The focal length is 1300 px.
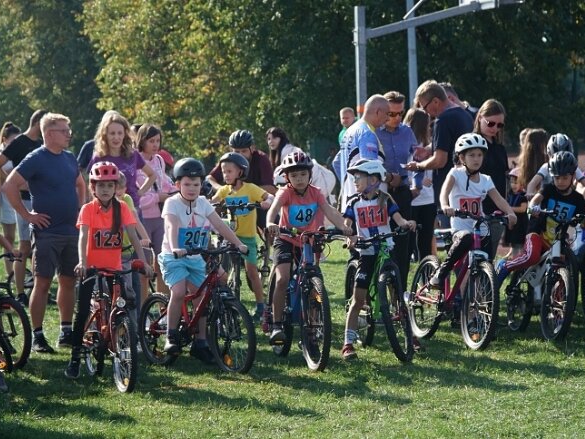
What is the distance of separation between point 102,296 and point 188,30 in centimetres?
3641

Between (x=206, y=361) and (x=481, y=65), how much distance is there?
81.2ft

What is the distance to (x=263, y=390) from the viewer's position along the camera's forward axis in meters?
9.30

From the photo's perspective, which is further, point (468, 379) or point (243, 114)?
point (243, 114)

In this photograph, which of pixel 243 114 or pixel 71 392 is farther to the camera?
pixel 243 114

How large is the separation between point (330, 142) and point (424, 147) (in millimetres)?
24509

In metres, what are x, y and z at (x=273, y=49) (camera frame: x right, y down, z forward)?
(-0.55, -4.88, 37.38)

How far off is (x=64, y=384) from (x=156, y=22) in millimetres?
39160

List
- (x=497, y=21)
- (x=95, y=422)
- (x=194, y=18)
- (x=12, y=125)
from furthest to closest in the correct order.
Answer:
(x=194, y=18)
(x=497, y=21)
(x=12, y=125)
(x=95, y=422)

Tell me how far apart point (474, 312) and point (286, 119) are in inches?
1054

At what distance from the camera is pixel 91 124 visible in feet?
191

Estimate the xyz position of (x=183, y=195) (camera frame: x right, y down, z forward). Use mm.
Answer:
(-861, -190, 10290)

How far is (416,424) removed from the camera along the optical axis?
8007 millimetres

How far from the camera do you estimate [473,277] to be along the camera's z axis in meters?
10.7

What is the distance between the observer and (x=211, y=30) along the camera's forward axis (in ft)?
133

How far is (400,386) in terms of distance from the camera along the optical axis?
925 centimetres

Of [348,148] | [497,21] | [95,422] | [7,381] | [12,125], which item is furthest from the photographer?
[497,21]

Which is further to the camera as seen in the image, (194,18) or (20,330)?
(194,18)

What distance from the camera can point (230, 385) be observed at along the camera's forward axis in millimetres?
9555

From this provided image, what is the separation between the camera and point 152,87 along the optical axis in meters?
47.9

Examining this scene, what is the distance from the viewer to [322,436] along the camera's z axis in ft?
25.5

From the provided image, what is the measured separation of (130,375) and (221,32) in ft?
102

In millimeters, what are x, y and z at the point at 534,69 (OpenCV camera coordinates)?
(6328, -3922, 34053)
